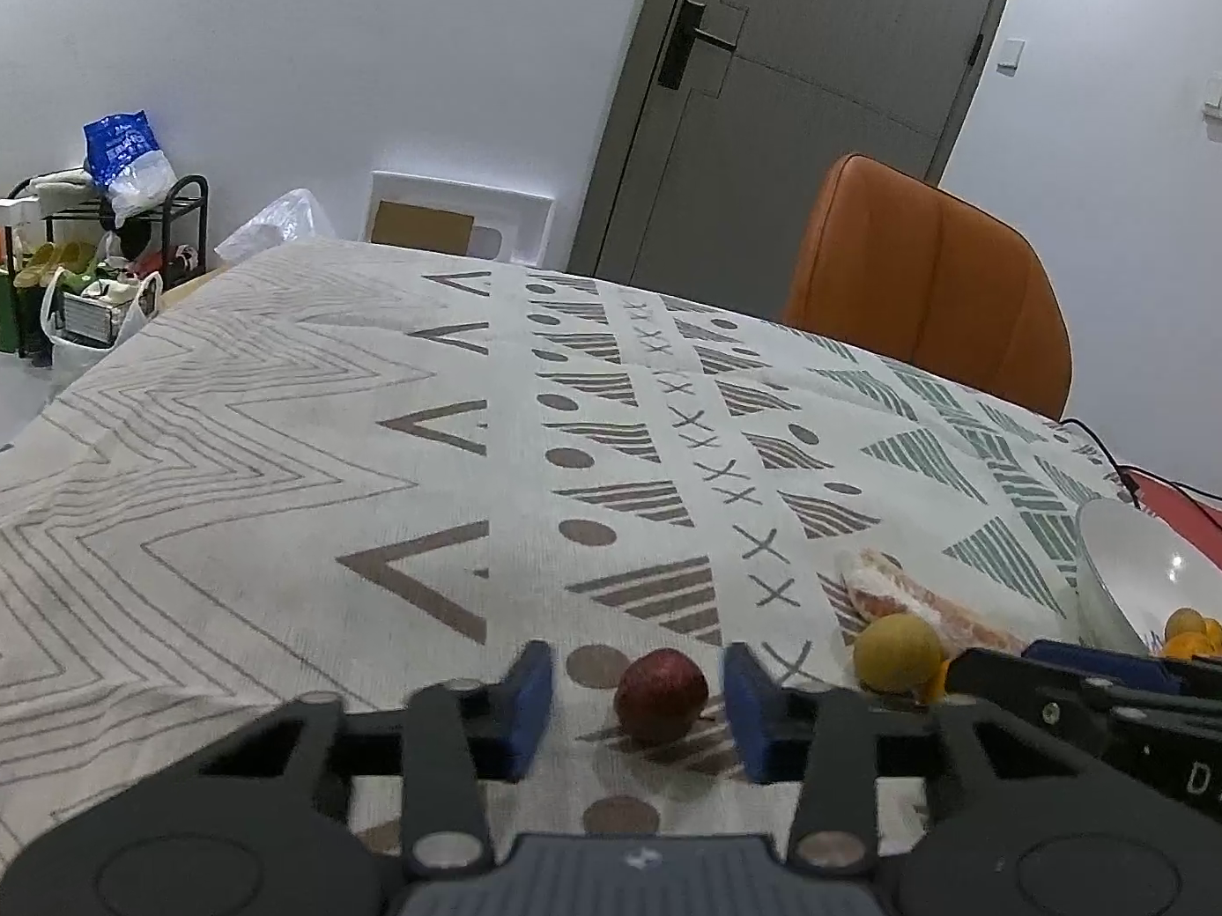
- To reach the small dark red fruit located at x=659, y=699, which way would the small yellow-green fruit located at x=899, y=655 need to slide across the image, right or left?
[A] right [B] left
- B
- Toward the rack located at x=180, y=203 in the image: is the small dark red fruit located at x=659, y=699 moved up or down?
[A] down [B] up
- B
- Robot gripper fingers open to 40mm: is the small dark red fruit located at x=659, y=699 too wide to fit between them?
[A] Yes [B] No
- B
- in this photo, which way does the small yellow-green fruit located at x=899, y=655 have to slide to end up at the rack located at x=180, y=203: right or left?
[A] left [B] right
- A
- depth check: moving the rack located at x=180, y=203 to the small dark red fruit located at x=659, y=699, does it go closer to the camera or farther from it?
[A] closer [B] farther
- A
- The small yellow-green fruit located at x=899, y=655 remains still. In the picture, must the rack located at x=180, y=203 travel down or up to get to it?
[A] down [B] up
- A
- Which is it for the rack located at x=180, y=203 to reach the small yellow-green fruit located at x=899, y=655: farther from the camera, or closer to it?
[A] closer [B] farther
- A
